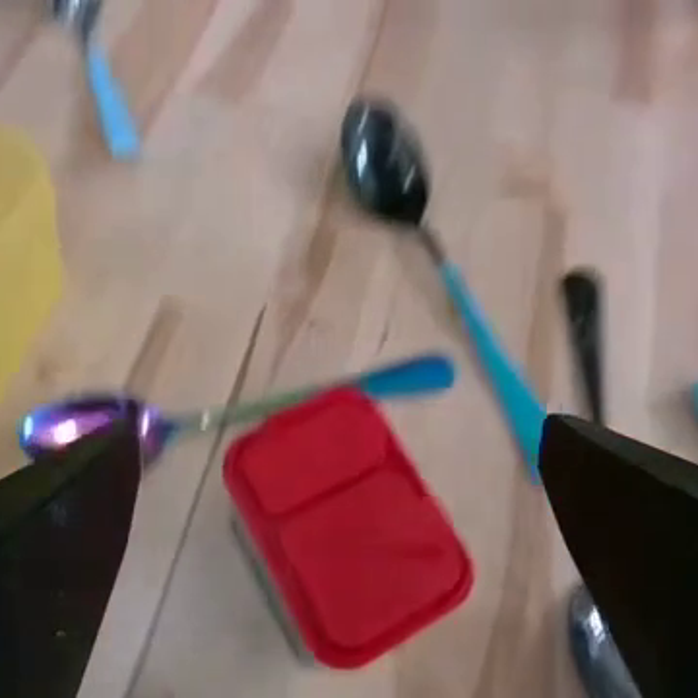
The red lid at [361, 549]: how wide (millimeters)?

About 46 mm.

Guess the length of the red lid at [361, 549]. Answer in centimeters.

About 6.5 cm.

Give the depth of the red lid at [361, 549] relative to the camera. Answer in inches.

About 6.3 in.

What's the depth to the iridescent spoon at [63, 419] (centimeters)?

About 23.6 cm.

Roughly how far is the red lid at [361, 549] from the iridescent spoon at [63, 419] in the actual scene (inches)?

About 5.1 in.

